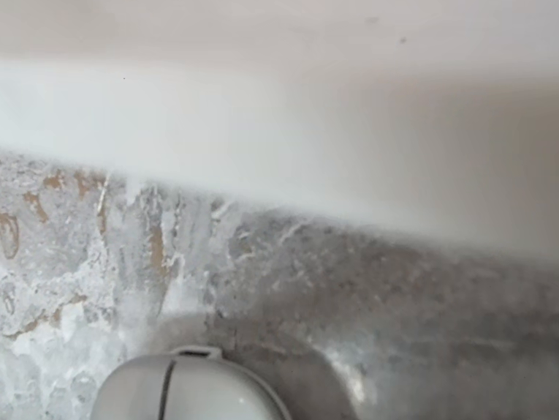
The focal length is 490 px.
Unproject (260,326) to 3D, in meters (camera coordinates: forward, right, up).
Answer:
(0.104, -0.005, -0.023)

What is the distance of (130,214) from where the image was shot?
12.0 centimetres

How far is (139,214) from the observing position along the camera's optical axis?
0.118m

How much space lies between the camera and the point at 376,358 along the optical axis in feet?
0.304

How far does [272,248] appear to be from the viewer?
0.101 metres

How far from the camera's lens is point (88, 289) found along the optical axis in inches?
5.17

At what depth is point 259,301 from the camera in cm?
10.4

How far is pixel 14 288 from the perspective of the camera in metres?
0.150

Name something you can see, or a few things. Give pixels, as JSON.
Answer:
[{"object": "white storage box", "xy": [236, 6]}]

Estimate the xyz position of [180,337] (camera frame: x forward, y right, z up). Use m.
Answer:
(0.116, -0.024, -0.029)

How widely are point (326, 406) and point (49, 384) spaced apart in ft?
0.312

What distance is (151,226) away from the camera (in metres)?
0.117

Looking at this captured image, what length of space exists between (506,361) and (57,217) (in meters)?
0.114
